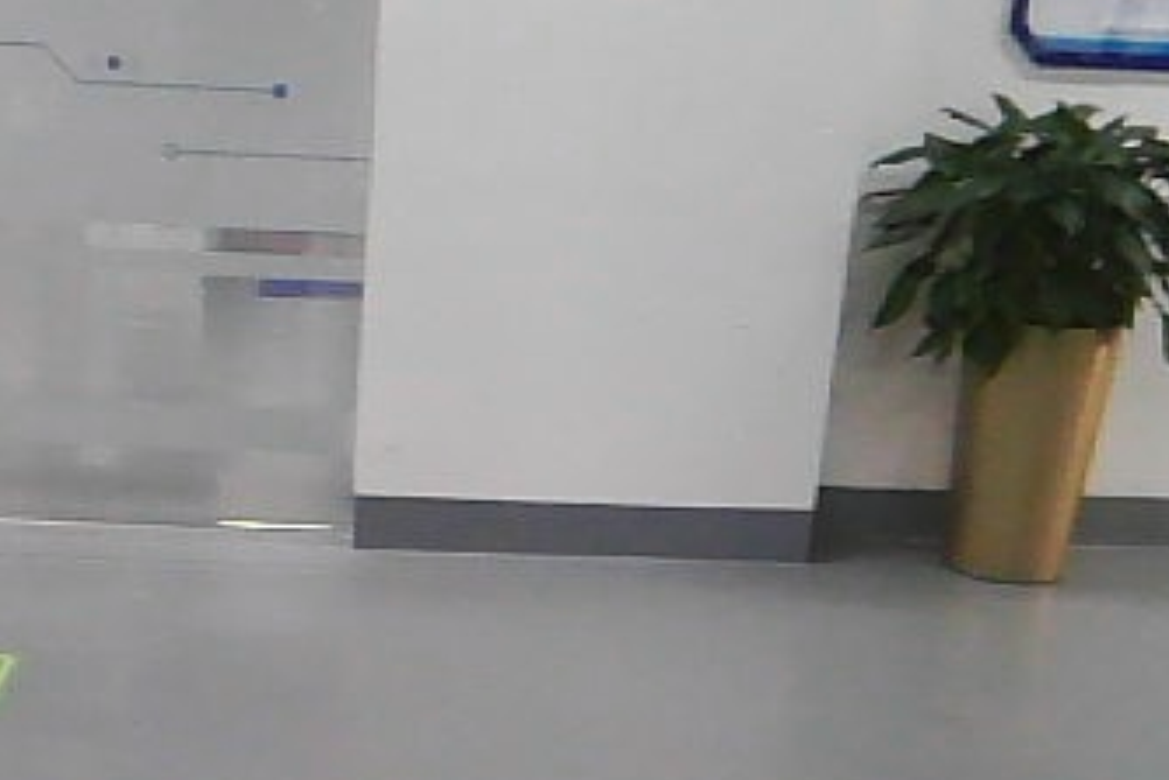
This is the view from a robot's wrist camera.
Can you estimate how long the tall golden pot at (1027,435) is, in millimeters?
A ruler laid along the tall golden pot at (1027,435) would read about 513 millimeters.
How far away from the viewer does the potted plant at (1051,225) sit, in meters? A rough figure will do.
The potted plant at (1051,225) sits 3.25 meters from the camera.
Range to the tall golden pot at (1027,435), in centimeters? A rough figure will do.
The range from the camera to the tall golden pot at (1027,435) is 345 centimeters.
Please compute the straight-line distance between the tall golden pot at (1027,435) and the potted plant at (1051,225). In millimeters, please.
The vector from the tall golden pot at (1027,435) to the potted plant at (1051,225) has a length of 432 millimeters.
